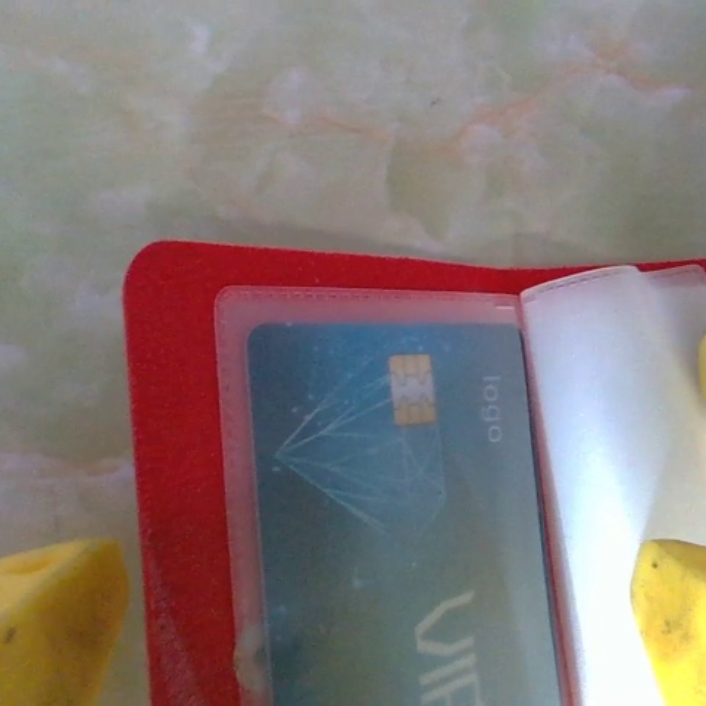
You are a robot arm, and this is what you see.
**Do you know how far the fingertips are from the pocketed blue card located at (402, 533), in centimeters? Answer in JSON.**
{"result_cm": 0.6}

